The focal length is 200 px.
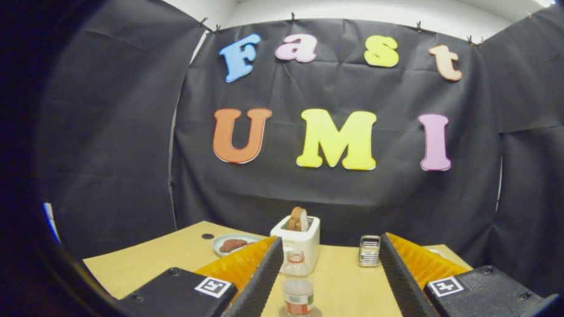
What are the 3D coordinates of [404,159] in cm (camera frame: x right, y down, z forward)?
(49.8, 0.5, 72.7)

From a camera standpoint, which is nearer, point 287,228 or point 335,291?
point 335,291

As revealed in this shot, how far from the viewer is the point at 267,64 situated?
1033 mm

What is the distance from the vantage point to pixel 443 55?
722 millimetres

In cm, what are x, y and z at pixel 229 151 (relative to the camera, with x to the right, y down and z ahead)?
(-26.7, -3.9, 100.4)

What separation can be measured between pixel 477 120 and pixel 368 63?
65.8 cm

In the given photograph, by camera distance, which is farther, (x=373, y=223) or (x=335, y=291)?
(x=373, y=223)

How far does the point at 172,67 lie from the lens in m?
1.039

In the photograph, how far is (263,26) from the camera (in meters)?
1.116

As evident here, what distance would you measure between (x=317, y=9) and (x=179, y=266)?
1.767m

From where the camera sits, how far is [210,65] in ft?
3.871

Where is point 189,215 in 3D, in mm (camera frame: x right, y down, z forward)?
(-557, 367, 1053)

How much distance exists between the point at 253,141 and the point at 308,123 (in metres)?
0.280

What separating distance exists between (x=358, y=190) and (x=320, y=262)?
0.375m

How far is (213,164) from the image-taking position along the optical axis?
1022 millimetres

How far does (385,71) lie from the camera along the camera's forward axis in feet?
2.689

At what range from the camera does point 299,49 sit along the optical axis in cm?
99.1

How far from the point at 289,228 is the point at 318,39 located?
111.5cm

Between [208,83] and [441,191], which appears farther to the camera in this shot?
[208,83]

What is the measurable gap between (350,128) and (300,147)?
0.235 metres

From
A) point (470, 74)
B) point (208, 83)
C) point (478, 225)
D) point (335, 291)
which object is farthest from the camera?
point (208, 83)

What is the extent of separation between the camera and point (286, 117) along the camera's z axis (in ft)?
3.074

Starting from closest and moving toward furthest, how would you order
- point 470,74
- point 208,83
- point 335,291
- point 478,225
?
point 335,291 < point 478,225 < point 470,74 < point 208,83
